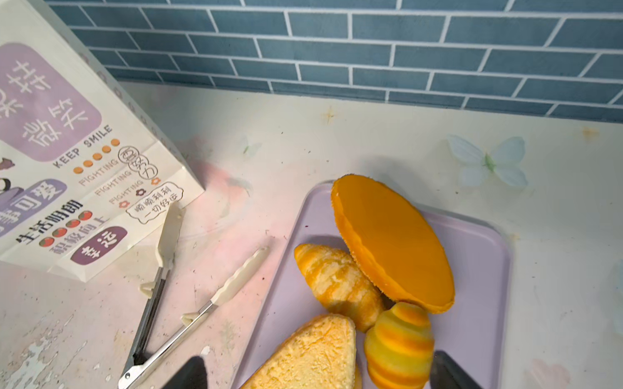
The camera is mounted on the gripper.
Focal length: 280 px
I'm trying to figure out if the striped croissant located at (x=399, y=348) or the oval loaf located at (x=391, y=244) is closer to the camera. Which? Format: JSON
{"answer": "striped croissant"}
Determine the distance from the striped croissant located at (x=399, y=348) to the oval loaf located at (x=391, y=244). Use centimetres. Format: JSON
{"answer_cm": 9.7}
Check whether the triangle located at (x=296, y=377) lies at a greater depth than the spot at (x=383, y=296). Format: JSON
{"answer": false}
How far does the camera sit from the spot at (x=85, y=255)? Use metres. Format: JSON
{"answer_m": 0.387}
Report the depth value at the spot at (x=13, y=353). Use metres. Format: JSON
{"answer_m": 0.383}
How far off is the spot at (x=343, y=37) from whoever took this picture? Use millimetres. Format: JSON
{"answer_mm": 428}
